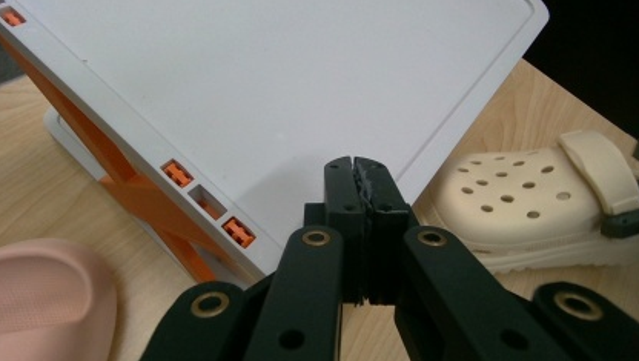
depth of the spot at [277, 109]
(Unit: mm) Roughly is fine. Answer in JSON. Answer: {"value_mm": 129}
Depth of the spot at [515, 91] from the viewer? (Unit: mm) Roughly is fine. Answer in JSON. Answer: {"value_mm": 451}
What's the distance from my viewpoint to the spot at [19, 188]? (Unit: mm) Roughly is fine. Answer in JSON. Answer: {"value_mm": 249}
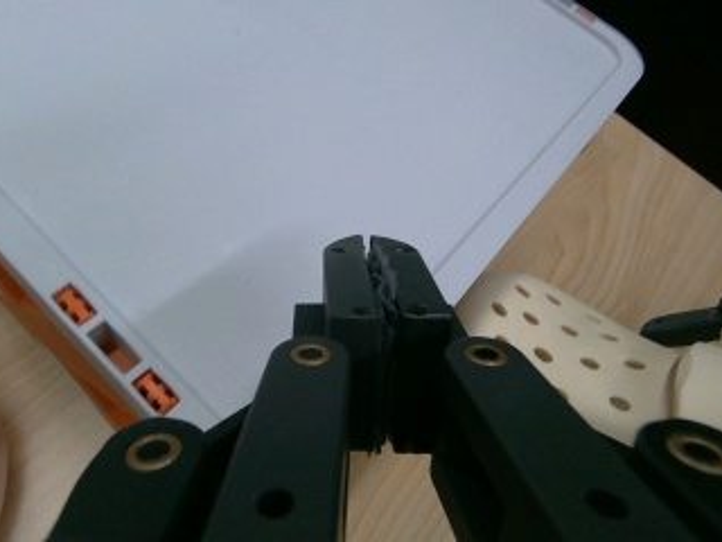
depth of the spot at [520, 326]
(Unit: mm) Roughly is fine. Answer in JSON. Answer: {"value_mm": 268}
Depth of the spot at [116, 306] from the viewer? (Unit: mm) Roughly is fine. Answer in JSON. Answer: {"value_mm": 101}
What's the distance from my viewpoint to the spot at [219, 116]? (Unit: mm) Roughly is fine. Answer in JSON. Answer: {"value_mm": 145}
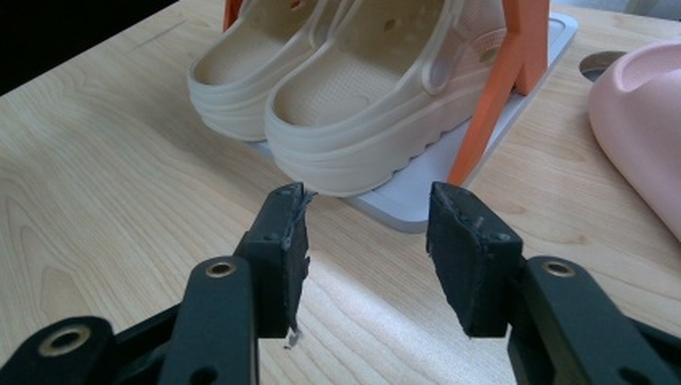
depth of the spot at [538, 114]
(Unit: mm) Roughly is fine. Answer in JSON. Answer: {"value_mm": 254}
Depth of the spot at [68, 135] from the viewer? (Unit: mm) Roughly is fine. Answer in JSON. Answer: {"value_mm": 346}
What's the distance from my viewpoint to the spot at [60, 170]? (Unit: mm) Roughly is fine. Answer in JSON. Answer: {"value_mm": 312}
